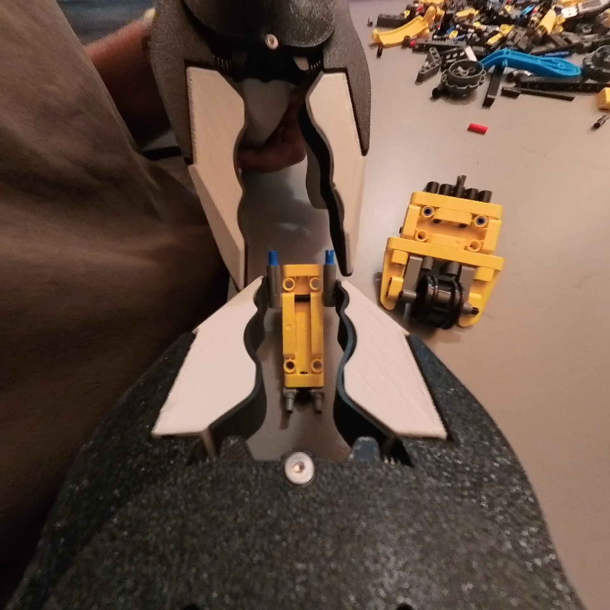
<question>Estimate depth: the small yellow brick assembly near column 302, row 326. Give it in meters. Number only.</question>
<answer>0.151</answer>
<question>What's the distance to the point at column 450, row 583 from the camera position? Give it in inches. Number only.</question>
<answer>1.5</answer>
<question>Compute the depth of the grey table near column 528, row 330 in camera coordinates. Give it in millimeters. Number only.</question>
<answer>165</answer>
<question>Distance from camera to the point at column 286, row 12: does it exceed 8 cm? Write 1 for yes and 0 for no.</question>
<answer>1</answer>
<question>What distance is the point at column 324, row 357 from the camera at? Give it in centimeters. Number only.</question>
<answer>16.3</answer>
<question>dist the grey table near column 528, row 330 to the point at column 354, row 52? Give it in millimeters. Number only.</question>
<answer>191</answer>
